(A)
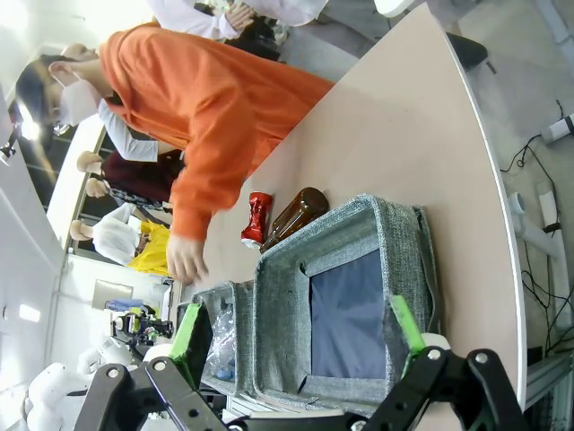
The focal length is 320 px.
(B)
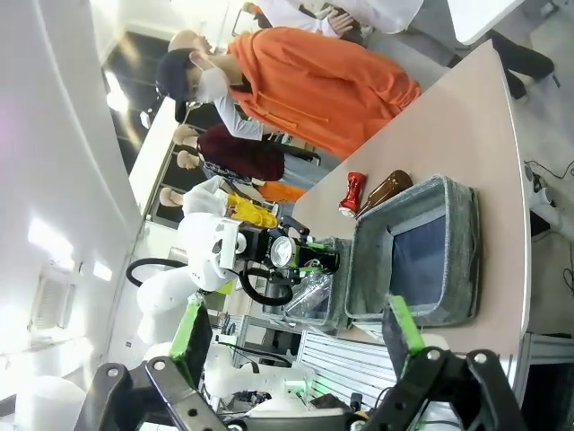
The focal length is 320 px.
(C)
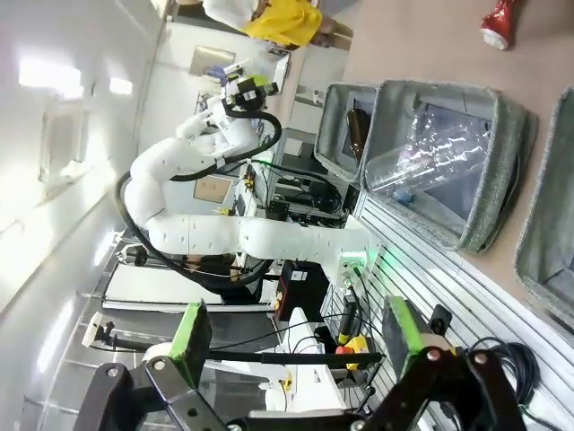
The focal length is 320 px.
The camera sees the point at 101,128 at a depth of 342.8 centimetres.
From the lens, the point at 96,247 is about 374.5 centimetres away.
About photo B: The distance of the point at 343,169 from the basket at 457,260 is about 74.2 centimetres.
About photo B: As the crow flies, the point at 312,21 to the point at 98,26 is 438.1 centimetres.
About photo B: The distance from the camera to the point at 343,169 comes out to 112.4 centimetres.
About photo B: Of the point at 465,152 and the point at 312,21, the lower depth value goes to the point at 465,152.
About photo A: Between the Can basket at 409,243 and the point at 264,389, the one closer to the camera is the Can basket at 409,243.
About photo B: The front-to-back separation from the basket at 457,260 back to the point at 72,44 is 143.0 centimetres.
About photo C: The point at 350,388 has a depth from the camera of 83.7 centimetres.
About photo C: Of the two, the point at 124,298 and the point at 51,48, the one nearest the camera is the point at 51,48.
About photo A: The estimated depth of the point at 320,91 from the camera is 77.0 centimetres.
